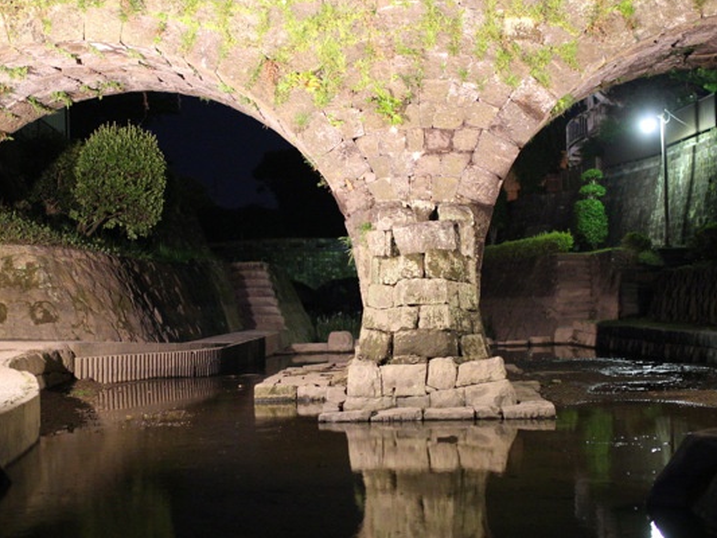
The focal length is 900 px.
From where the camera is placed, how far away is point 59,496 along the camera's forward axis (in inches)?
229

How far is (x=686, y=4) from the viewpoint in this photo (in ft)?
30.5

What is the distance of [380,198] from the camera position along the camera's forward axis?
9.28 m

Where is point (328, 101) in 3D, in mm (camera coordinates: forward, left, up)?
(9439, 312, 1744)

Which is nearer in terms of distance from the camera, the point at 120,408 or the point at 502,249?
the point at 120,408

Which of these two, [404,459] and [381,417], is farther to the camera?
[381,417]

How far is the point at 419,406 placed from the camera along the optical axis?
28.5ft

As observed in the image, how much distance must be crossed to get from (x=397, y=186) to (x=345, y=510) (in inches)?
175

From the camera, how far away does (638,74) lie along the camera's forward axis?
10.9 metres

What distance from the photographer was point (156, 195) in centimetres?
1685

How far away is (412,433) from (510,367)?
4.94 meters

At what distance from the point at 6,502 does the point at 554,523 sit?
11.2ft

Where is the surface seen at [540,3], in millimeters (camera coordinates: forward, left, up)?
(9276, -1832, 2686)

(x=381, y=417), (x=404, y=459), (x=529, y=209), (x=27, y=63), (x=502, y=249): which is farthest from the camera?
(x=529, y=209)

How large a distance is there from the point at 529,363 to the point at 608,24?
753 centimetres

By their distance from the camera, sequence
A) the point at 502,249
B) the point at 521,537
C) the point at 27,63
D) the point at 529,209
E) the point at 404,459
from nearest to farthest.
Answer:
the point at 521,537 → the point at 404,459 → the point at 27,63 → the point at 502,249 → the point at 529,209

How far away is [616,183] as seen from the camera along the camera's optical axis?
3392cm

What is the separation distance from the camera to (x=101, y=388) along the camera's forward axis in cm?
1151

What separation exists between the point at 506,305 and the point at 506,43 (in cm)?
1512

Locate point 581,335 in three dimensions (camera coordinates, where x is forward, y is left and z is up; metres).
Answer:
(20.93, -5.12, -1.53)

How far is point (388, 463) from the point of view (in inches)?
270

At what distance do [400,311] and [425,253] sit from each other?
642 millimetres

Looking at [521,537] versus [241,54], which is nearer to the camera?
[521,537]
